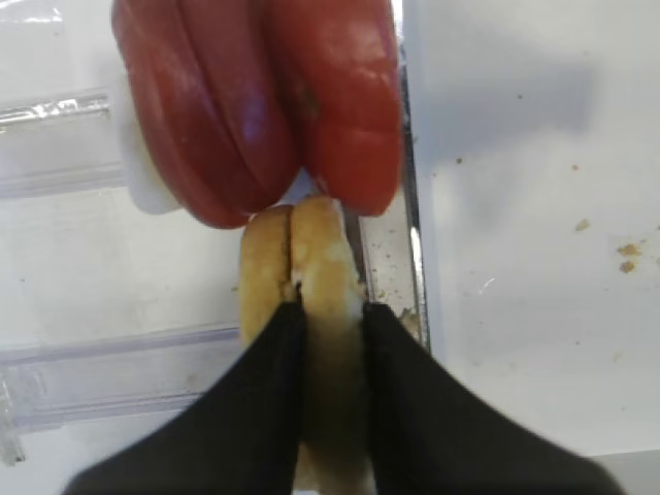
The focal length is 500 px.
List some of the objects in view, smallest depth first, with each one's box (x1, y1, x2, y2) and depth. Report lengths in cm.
- red tomato slice: [265, 0, 403, 216]; 12.4 cm
- red tomato slice: [179, 0, 300, 198]; 12.9 cm
- red tomato slice: [112, 0, 278, 228]; 13.0 cm
- clear plastic tray: [0, 90, 123, 199]; 19.3 cm
- clear plastic tray: [0, 327, 241, 465]; 22.4 cm

